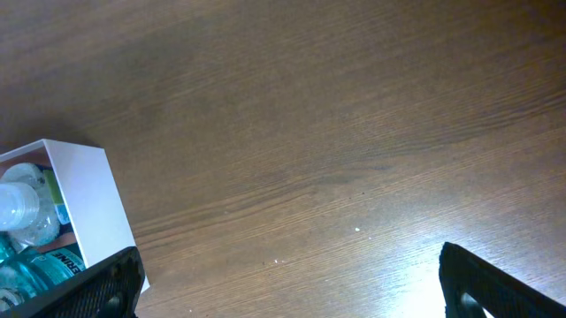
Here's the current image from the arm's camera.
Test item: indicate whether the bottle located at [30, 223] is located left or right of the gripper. left
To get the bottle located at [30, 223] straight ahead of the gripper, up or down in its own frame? down
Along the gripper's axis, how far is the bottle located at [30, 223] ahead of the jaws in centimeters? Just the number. 13.7
